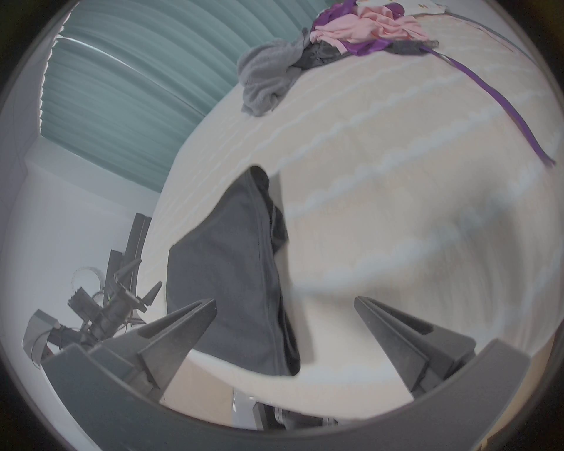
Question: Depth reading at the spot at (x=201, y=145)?
(A) 0.558m
(B) 0.320m
(C) 0.972m
(D) 0.184m
Answer: (A) 0.558m

Question: Which has the larger depth value, the spot at (x=387, y=180) or the spot at (x=280, y=274)?
(A) the spot at (x=387, y=180)
(B) the spot at (x=280, y=274)
Answer: (B) the spot at (x=280, y=274)

Question: Please tell me the depth of the spot at (x=328, y=245) as seen from the camera.
(A) 0.195m
(B) 0.050m
(C) 0.079m
(D) 0.124m
Answer: (D) 0.124m

Question: By what amount is the spot at (x=304, y=144) deeper than the spot at (x=386, y=183)?
(A) 0.071m
(B) 0.480m
(C) 0.134m
(D) 0.254m
Answer: (A) 0.071m

Question: please estimate depth for the spot at (x=223, y=113)
(A) 0.148m
(B) 1.173m
(C) 0.589m
(D) 0.295m
Answer: (C) 0.589m

Question: Let me check the distance from the spot at (x=304, y=144) to the spot at (x=201, y=145).
(A) 1.067m
(B) 0.578m
(C) 1.968m
(D) 0.313m
Answer: (B) 0.578m

